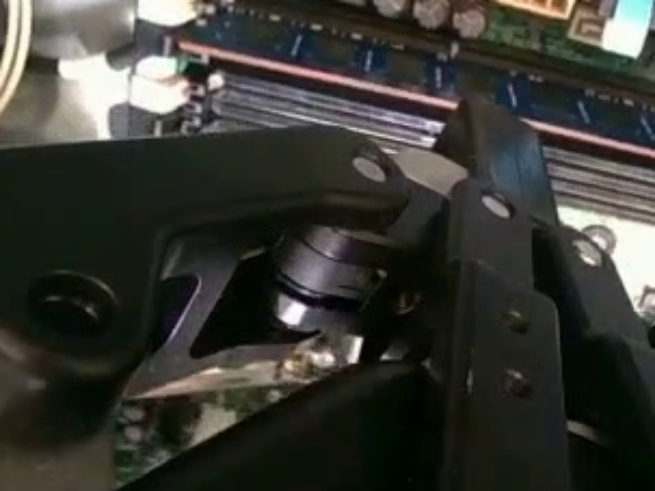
the spot at x=524, y=366/the spot at x=338, y=158 closer to camera = spot at x=524, y=366
the spot at x=65, y=338 vs the spot at x=524, y=243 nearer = spot at x=65, y=338
the spot at x=163, y=344 depth estimate (cm) = 10
the spot at x=478, y=366 observed depth (cm) = 8
the spot at x=411, y=230 distance to camera (cm) = 11
